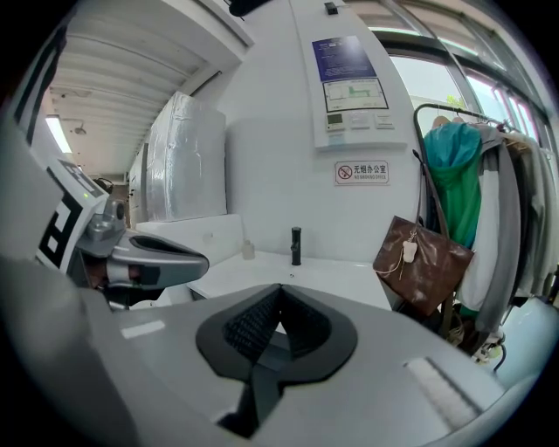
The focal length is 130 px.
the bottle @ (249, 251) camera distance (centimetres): 67.4
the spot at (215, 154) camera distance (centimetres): 68.3
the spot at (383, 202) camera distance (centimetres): 49.2
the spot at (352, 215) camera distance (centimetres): 55.7
